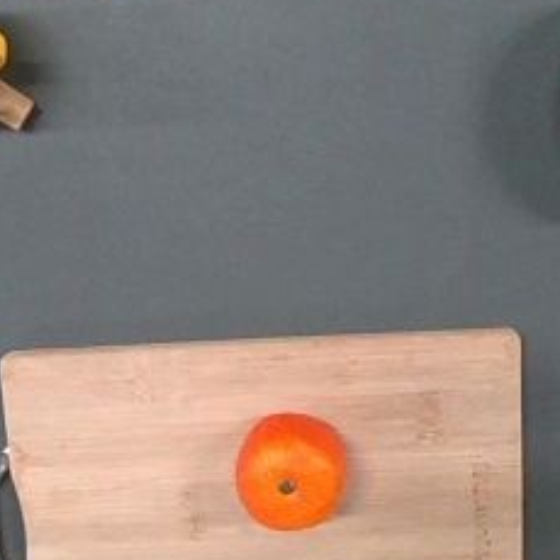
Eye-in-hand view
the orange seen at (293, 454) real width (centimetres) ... 6
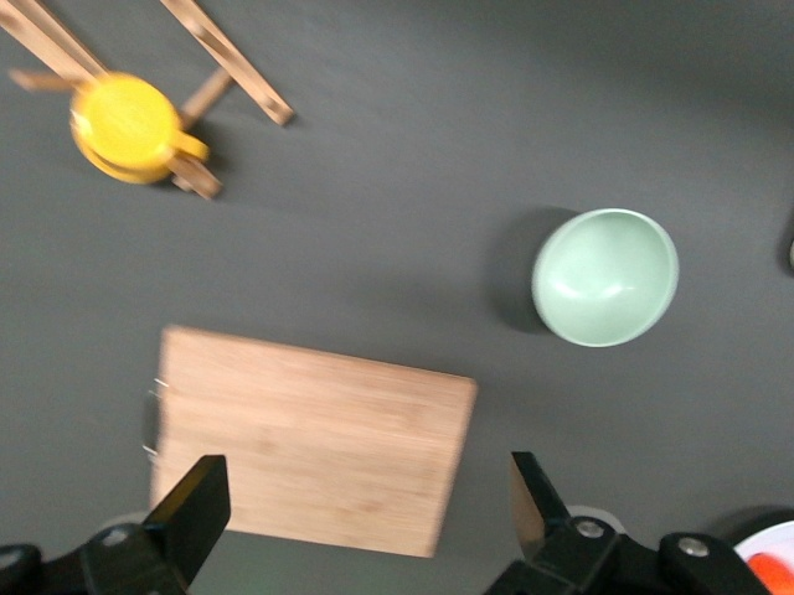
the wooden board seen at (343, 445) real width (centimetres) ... 33
